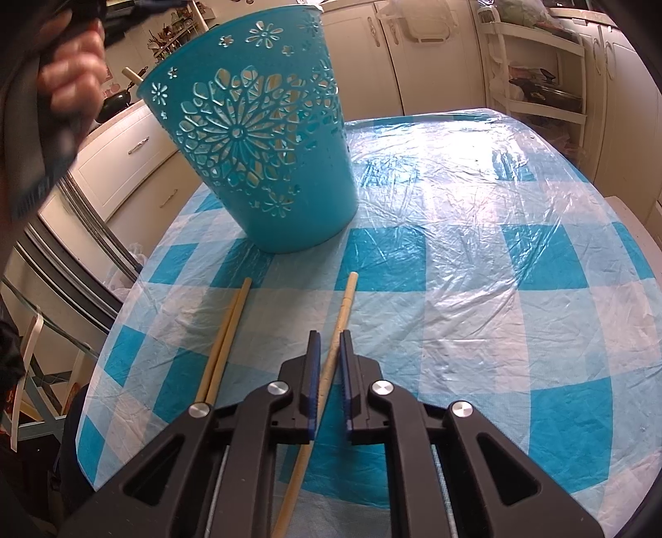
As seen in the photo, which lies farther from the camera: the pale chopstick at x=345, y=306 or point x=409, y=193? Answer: point x=409, y=193
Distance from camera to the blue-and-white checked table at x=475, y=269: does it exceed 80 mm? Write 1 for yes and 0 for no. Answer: 1
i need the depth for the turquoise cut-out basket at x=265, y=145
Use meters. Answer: around 0.130 m
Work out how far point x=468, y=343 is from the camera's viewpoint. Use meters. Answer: around 0.118 m
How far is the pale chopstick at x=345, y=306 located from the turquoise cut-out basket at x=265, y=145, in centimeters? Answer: around 10.8 cm
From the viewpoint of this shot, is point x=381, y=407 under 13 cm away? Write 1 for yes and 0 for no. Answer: 1
